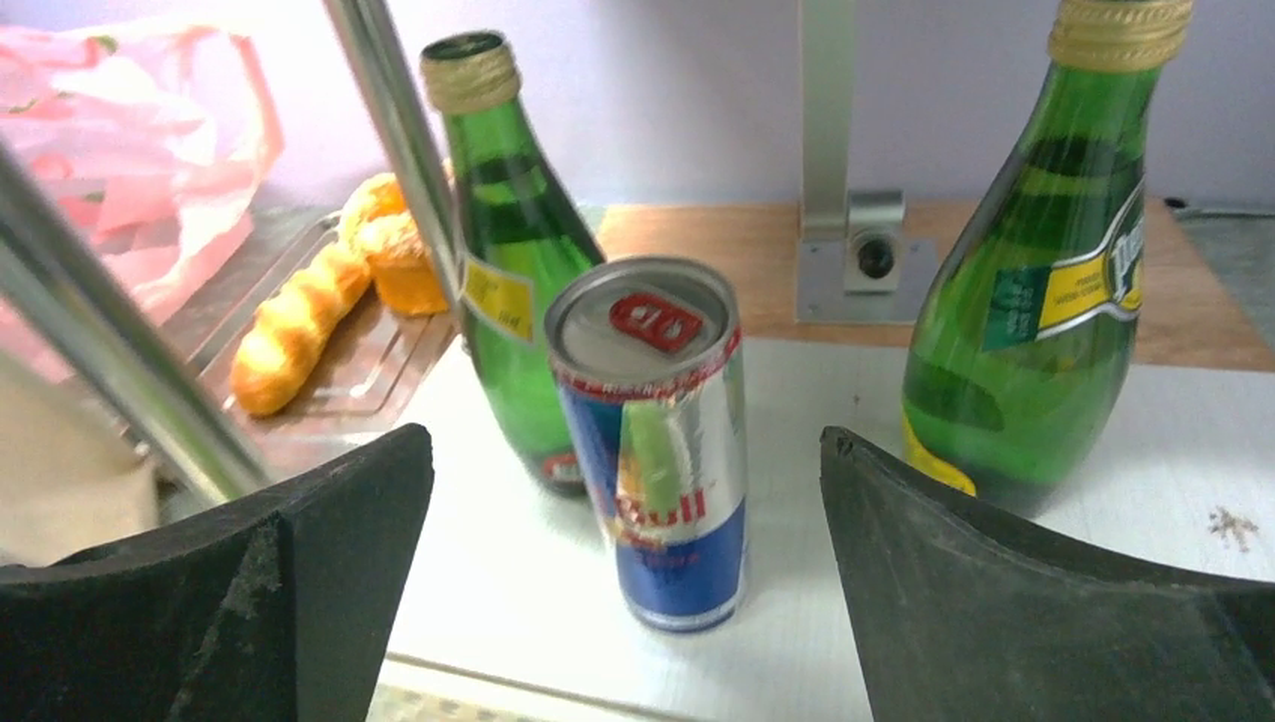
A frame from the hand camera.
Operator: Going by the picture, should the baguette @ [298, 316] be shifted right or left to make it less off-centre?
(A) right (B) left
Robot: A
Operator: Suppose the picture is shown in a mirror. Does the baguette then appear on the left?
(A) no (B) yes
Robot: A
